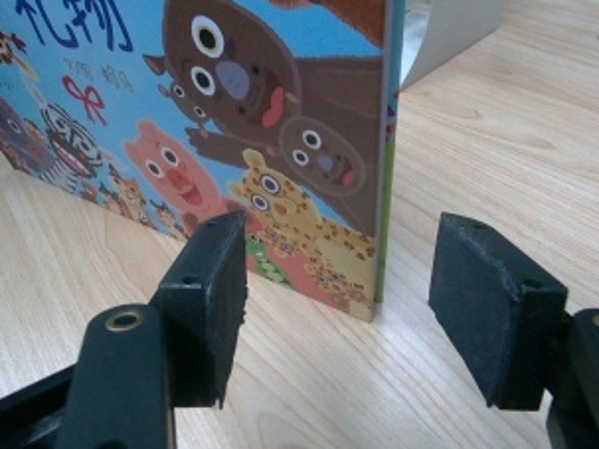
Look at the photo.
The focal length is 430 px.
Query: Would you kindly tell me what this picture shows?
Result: It shows a black two-fingered gripper in front of an upright illustrated book decorated with cartoon animals.
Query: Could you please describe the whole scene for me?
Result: A colourful picture book with cartoon animals on its cover stands upright on a light wood-grain surface. Two black gripper fingers reach in from the bottom of the view, on either side of the book's near edge. Part of a pale, curved object can be seen behind the book.
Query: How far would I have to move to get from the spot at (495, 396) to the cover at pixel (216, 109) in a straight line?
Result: 122mm.
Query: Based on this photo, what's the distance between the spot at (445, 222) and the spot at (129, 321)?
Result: 71mm.
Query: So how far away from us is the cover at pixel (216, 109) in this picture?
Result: 152mm.
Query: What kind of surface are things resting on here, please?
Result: They are on a light-coloured surface with a wood-grain pattern.
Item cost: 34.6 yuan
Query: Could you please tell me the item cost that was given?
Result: The item cost given is 34.6 yuan.
